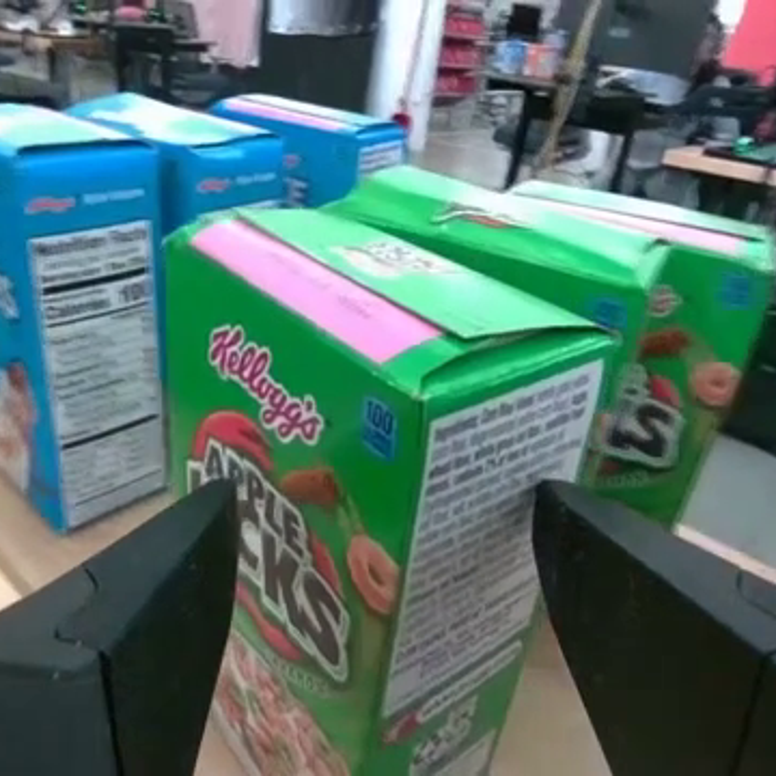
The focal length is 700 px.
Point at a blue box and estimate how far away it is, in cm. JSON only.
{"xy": [42, 182], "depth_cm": 18.4}
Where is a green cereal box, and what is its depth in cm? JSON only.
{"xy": [386, 397], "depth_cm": 9.5}
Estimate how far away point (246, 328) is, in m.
0.12
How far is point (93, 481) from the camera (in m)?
0.23
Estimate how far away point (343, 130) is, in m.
0.27
